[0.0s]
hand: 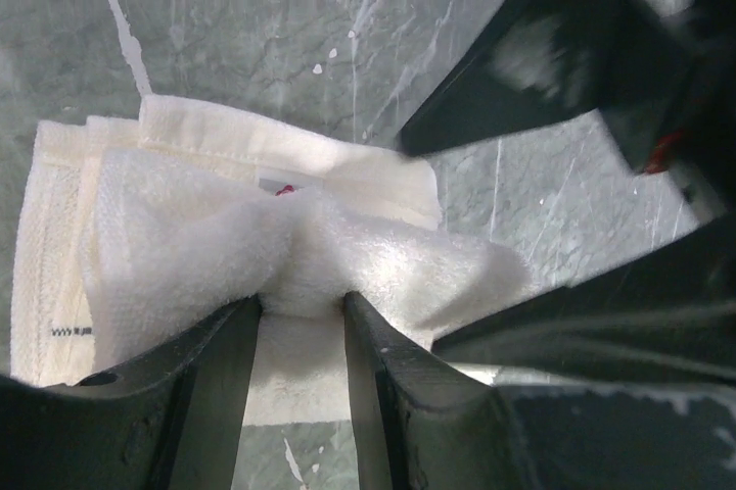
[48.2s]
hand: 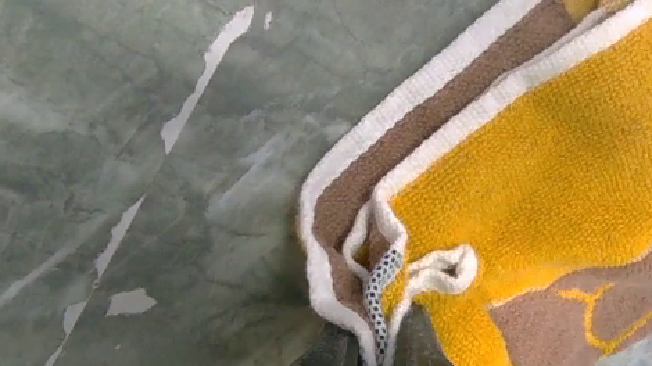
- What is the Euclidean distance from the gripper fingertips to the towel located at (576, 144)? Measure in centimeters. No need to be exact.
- 6 centimeters
